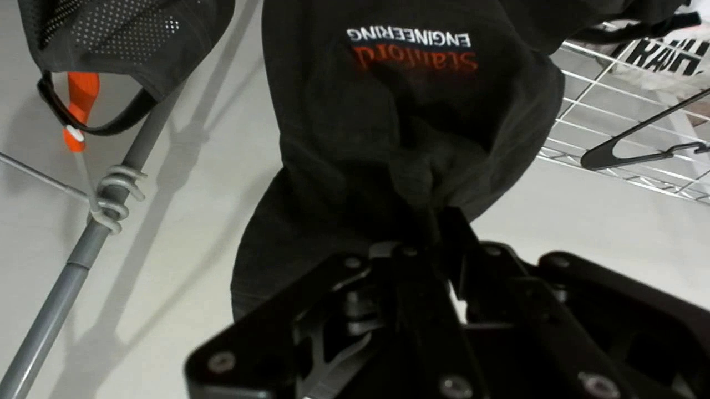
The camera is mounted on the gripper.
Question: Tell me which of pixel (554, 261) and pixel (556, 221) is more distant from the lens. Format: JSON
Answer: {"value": "pixel (556, 221)"}

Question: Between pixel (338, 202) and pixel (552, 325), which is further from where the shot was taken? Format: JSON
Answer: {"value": "pixel (338, 202)"}

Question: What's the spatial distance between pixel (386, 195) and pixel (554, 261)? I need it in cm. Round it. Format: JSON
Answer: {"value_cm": 7}

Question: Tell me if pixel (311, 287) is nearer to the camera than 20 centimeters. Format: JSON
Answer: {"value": true}

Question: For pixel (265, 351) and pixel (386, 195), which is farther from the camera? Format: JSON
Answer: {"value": "pixel (386, 195)"}

